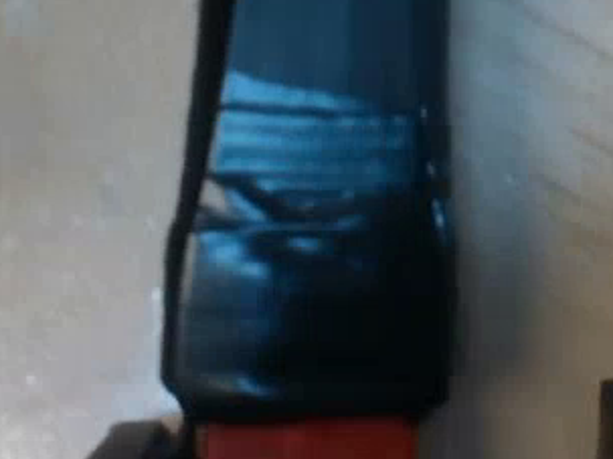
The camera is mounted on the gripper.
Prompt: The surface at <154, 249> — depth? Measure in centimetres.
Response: It's about 13.2 centimeters away.

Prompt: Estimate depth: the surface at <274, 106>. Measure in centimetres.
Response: Around 10.4 centimeters.

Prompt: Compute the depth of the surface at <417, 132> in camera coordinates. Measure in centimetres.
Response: The camera is 10.5 centimeters from the surface at <417, 132>.

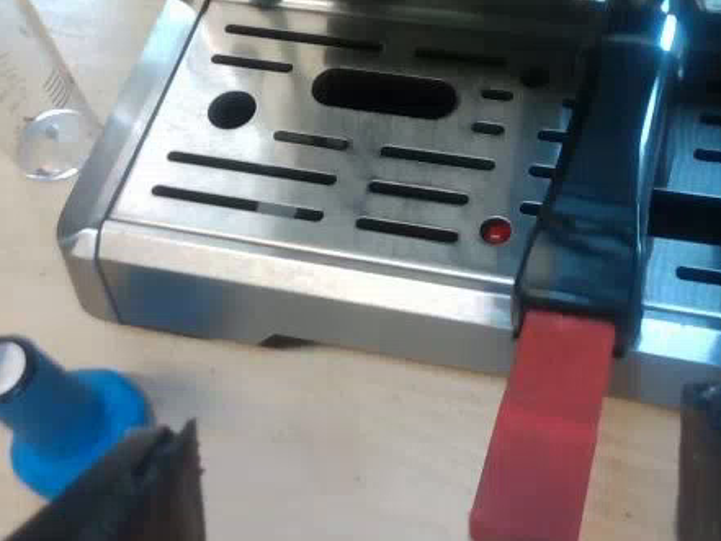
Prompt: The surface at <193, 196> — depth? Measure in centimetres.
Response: It's about 37.0 centimeters away.

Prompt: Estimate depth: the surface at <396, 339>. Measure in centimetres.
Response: Around 34.9 centimeters.

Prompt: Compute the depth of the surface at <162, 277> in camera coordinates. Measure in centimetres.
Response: The camera is 36.2 centimeters from the surface at <162, 277>.

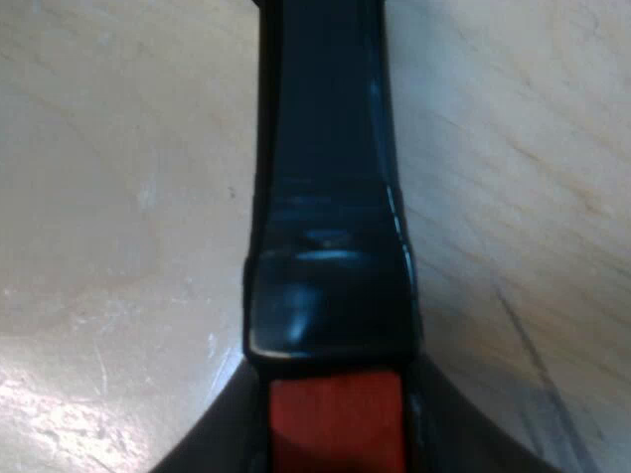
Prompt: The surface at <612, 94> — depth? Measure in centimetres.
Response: It's about 14.2 centimeters away.

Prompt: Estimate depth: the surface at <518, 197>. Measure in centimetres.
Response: Around 13.8 centimeters.

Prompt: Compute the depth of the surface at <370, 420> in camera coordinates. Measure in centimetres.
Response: The camera is 8.5 centimeters from the surface at <370, 420>.

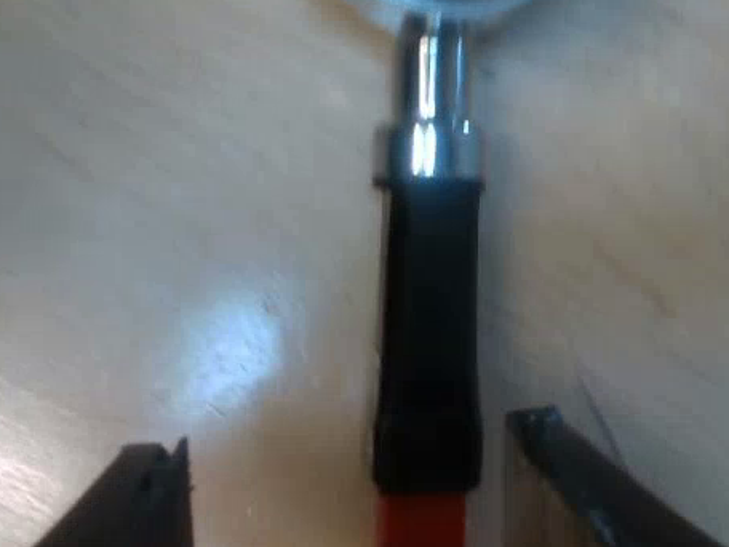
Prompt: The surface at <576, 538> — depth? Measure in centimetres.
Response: It's about 9.6 centimeters away.

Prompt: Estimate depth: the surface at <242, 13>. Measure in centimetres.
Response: Around 25.0 centimeters.

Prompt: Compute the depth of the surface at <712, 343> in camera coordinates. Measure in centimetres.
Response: The camera is 25.6 centimeters from the surface at <712, 343>.

